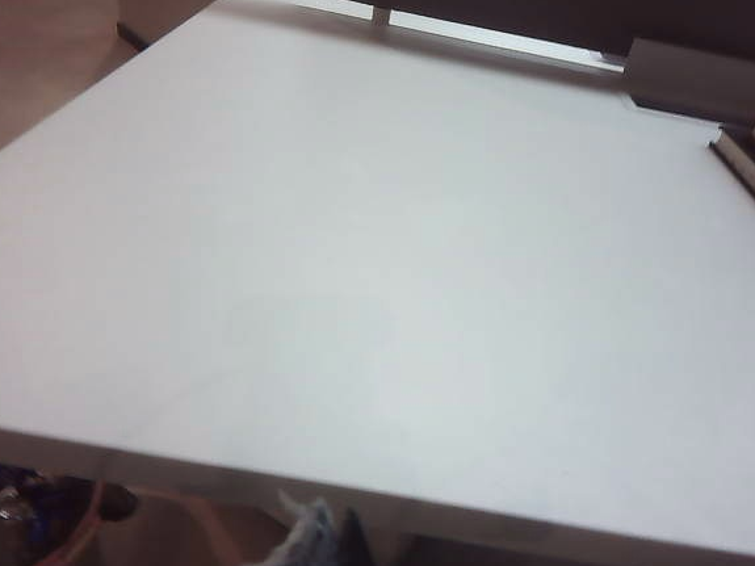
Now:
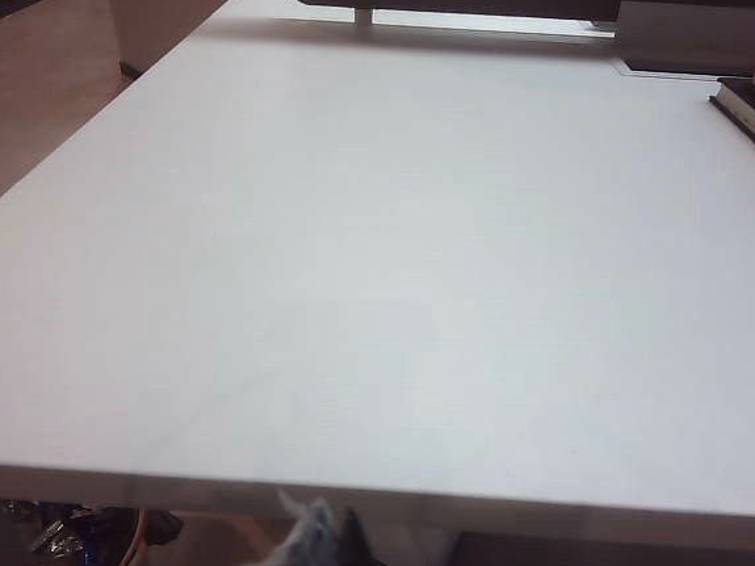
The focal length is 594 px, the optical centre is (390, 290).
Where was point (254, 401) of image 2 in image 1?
[255, 393]
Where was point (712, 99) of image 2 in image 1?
[711, 144]
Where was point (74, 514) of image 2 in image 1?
[27, 480]
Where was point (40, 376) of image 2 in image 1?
[38, 344]
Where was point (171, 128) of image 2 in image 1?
[183, 104]
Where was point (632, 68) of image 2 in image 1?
[637, 104]
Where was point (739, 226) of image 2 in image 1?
[730, 273]
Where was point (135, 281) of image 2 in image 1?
[140, 258]
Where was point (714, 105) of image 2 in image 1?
[713, 151]
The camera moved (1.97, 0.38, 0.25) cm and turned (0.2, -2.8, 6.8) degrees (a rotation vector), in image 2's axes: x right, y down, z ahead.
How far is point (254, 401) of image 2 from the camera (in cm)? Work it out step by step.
Match in image 1: (255, 393)
Lens distortion: small
Corrected for the turn = (255, 393) rotated by (-0.2, 2.8, -6.8) degrees = (298, 408)
Disparity in x = 298 - 254 = 44 px
Pixels from centre = 298 - 390 = -92 px
Depth = (focal length * move right - pixels from centre * move ahead) / disparity = (594 * 1.97 - (-92) * 0.25) / 44 = (1170.18 - (-23)) / 44 = 1193.18 / 44 = 27.1 cm
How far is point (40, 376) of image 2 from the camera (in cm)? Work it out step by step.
Match in image 1: (38, 344)
Lens distortion: small
Corrected for the turn = (38, 344) rotated by (-0.2, 2.8, -6.8) degrees = (85, 383)
Disparity in x = 85 - 40 = 45 px
Pixels from centre = 85 - 390 = -305 px
Depth = (focal length * move right - pixels from centre * move ahead) / disparity = (594 * 1.97 - (-305) * 0.25) / 45 = (1170.18 - (-76.25)) / 45 = 1246.43 / 45 = 27.7 cm
